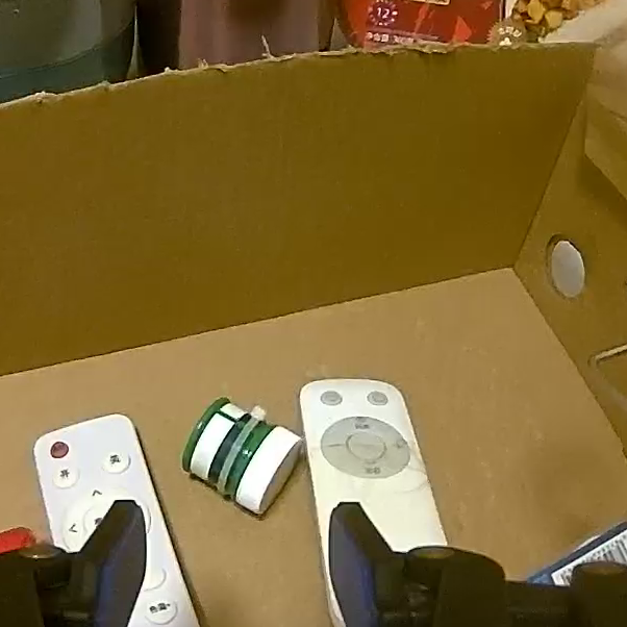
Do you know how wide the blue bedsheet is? I'd need a view that shows the blue bedsheet, and this one doesn't.
Do you have the open cardboard box in sight? (yes/no) yes
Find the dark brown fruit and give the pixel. I'd need a view that shows the dark brown fruit, and this one doesn't.
Is a small green-and-white jar visible? (yes/no) yes
